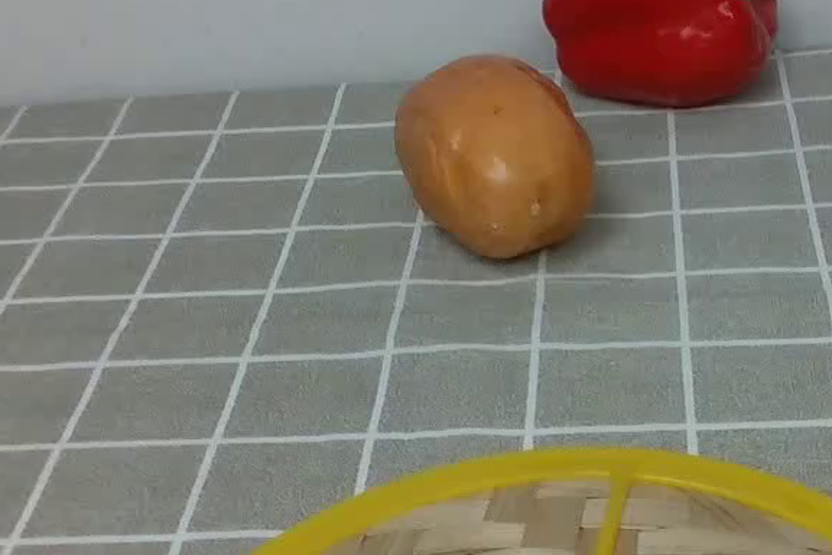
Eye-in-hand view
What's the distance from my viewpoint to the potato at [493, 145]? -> Roughly 15.2 inches.
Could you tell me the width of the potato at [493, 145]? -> Roughly 2.2 inches.
